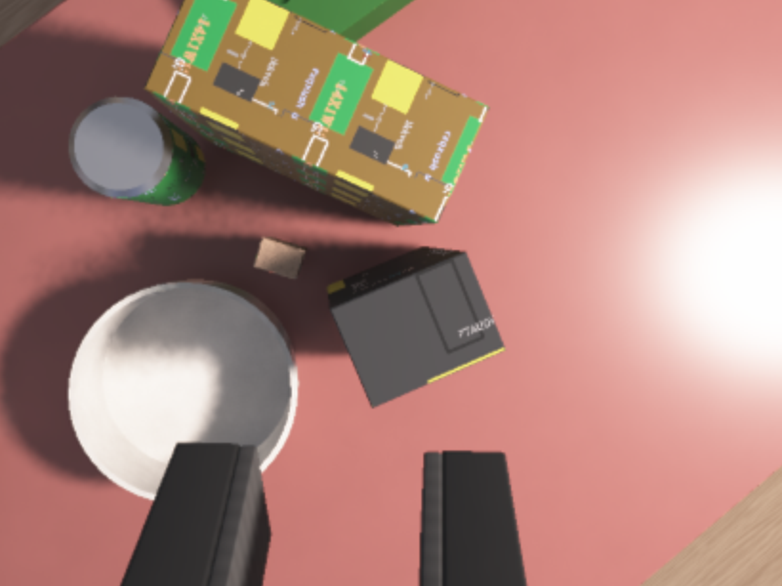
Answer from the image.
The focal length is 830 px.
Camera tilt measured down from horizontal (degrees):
84 deg
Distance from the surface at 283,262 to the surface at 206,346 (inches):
4.9in
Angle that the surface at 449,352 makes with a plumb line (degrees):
90 deg
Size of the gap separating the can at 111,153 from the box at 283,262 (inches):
2.3in
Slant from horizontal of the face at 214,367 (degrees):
0 deg
